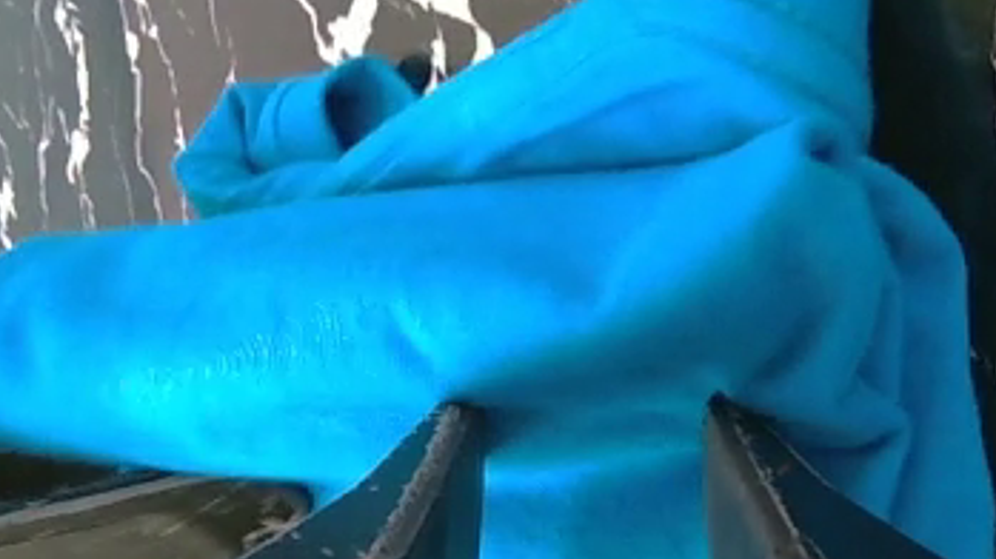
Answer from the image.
Query: If I'm looking through this camera, how far away is the cloth seen at [634, 221]?
Result: 0.130 m
Query: Within 0.019 m, is the end effector aimed at the cloth seen at [634, 221]?
Result: no
